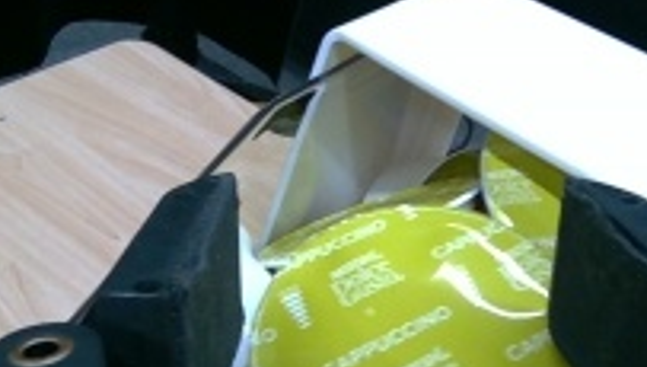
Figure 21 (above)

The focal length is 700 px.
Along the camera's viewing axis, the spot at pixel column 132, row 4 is 158 centimetres out.
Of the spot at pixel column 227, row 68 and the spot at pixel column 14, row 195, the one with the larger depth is the spot at pixel column 227, row 68.
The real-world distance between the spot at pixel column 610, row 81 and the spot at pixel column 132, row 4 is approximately 155 centimetres.
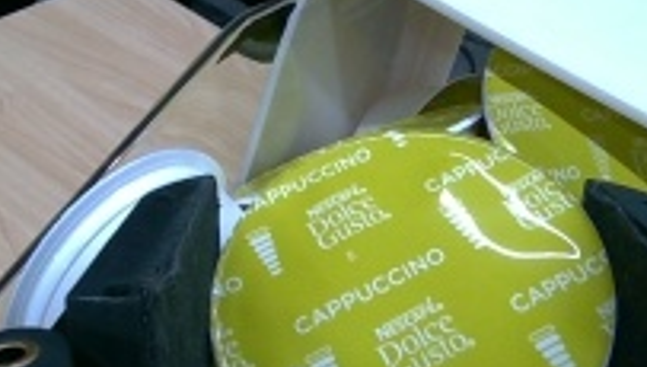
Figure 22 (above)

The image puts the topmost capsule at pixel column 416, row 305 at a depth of 9 centimetres.
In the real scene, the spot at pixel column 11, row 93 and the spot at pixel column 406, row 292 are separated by 43 centimetres, point to point.
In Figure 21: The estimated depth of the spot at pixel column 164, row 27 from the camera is 160 centimetres.
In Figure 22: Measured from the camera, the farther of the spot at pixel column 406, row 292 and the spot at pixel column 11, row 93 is the spot at pixel column 11, row 93.
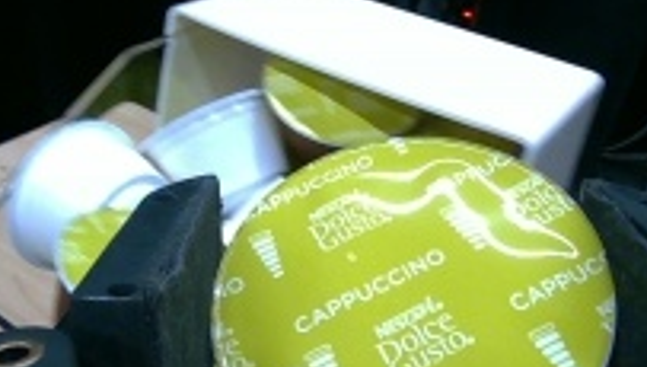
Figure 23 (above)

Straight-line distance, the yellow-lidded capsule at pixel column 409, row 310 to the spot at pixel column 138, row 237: 4 centimetres.
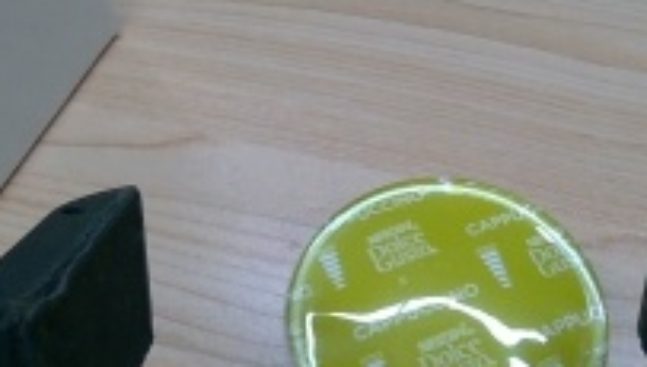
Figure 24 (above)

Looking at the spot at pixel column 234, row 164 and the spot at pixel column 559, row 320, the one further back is the spot at pixel column 234, row 164.
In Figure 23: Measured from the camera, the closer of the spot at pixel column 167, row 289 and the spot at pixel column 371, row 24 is the spot at pixel column 167, row 289.
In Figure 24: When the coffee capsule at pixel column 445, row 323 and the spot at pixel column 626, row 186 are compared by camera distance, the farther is the spot at pixel column 626, row 186.
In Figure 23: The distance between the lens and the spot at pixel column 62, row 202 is 20 centimetres.
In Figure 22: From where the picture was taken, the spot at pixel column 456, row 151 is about 10 centimetres away.
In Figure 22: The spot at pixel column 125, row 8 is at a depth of 54 centimetres.
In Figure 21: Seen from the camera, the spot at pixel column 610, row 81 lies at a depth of 16 centimetres.
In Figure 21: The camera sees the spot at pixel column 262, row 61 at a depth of 172 centimetres.
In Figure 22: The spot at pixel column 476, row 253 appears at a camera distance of 9 centimetres.
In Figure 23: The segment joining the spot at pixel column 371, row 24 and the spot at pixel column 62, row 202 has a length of 12 centimetres.
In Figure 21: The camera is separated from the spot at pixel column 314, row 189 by 18 centimetres.
